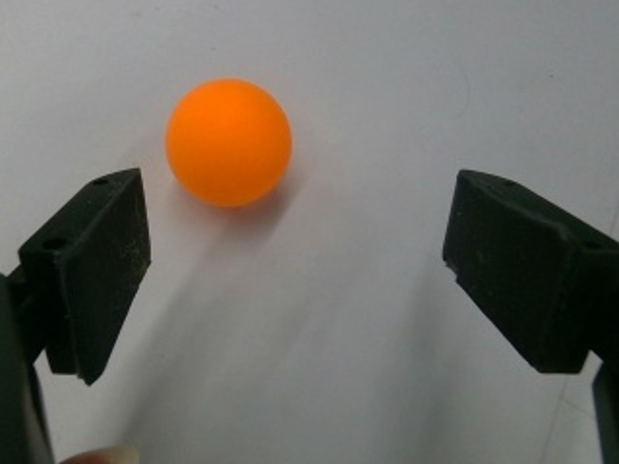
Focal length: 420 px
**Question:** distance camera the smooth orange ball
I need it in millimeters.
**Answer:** around 120 mm

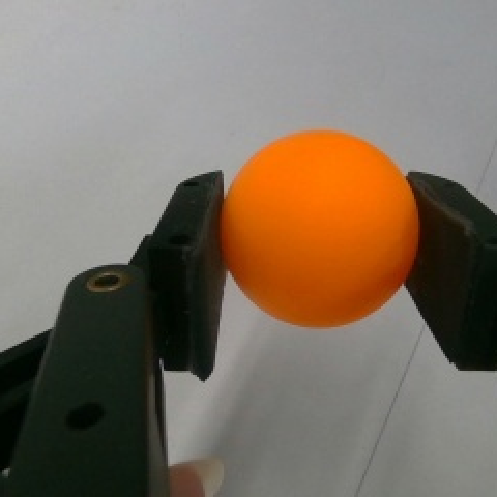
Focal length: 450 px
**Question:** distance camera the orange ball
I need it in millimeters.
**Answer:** around 89 mm

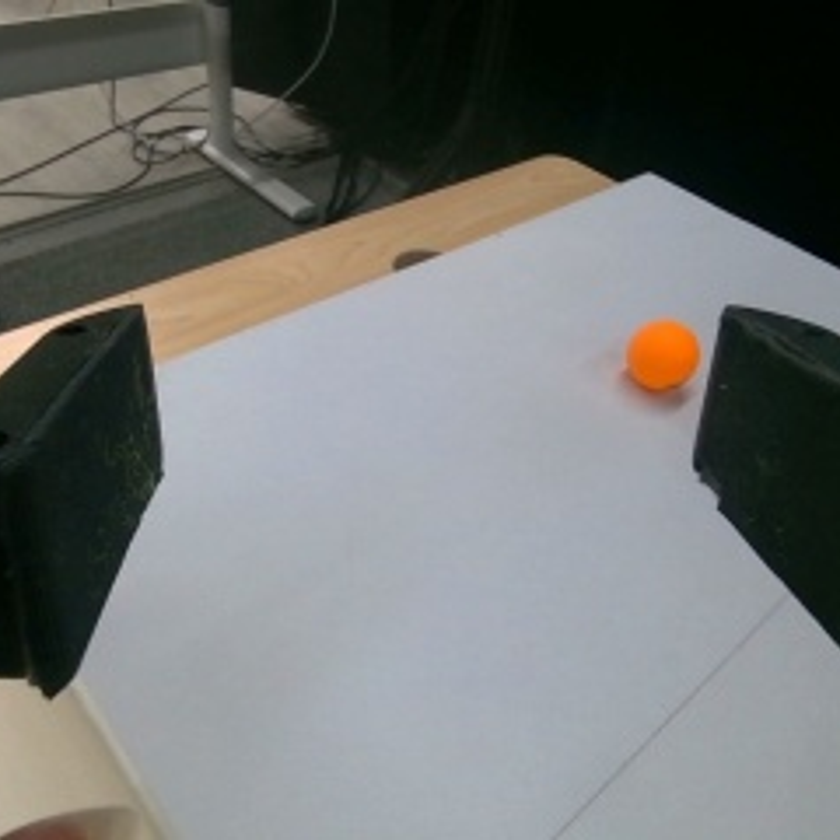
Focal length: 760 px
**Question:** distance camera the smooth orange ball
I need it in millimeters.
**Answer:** around 425 mm

